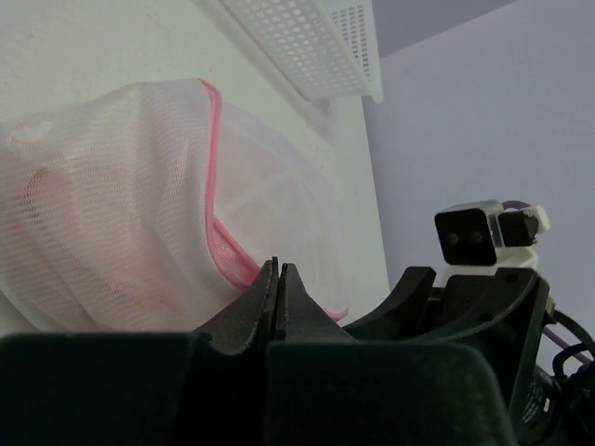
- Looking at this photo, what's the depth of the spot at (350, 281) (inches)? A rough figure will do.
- 22in.
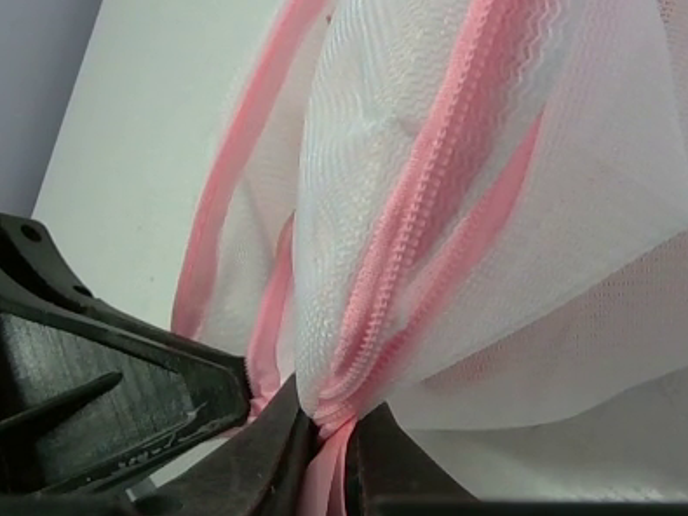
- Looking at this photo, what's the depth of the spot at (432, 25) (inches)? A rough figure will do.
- 4in.
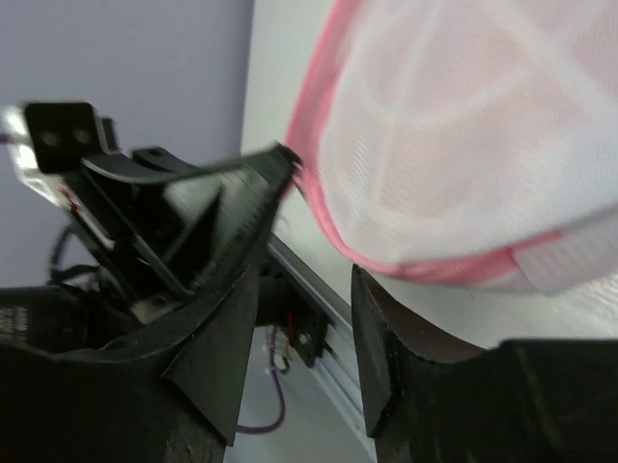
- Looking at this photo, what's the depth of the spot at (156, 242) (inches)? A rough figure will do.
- 8in.
